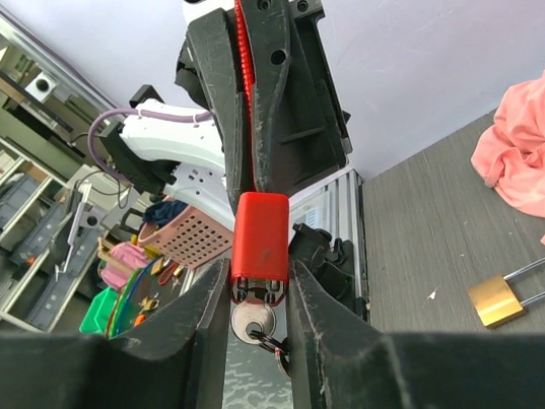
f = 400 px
Operator: If I drew a straight line from the point at (271, 90) to the point at (427, 178), how long would it be (m)?
Robot: Estimated: 0.588 meters.
Operator: Tell me how far it is between the point at (24, 191) and the point at (112, 12). Answer in m.
Robot: Around 3.747 meters.
Operator: Which is farther out, the point at (479, 276) or the point at (112, 12)?
Robot: I think the point at (112, 12).
Operator: How far away does the point at (24, 191) sit from the point where this was shot (m)?
Robot: I'd say 3.810 meters.
Operator: Which is closer: the point at (271, 90), the point at (59, 212)?
Robot: That's the point at (271, 90).
Operator: What's the camera depth reading for the point at (427, 178) (m)?
Robot: It's 0.703 meters away.
